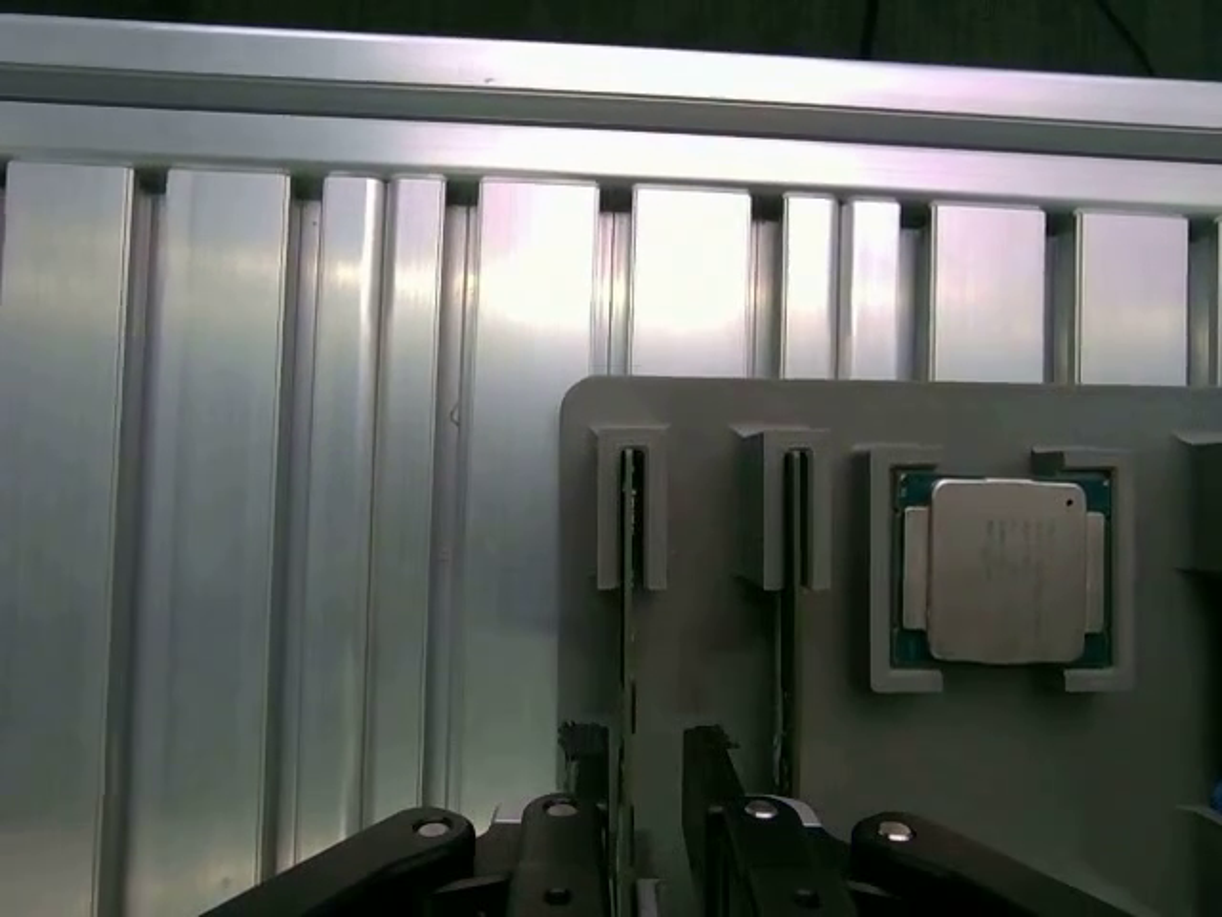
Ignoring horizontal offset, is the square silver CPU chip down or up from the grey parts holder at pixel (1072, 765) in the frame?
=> up
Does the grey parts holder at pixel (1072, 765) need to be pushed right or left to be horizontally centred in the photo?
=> left
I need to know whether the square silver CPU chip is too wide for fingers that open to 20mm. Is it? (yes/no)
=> yes
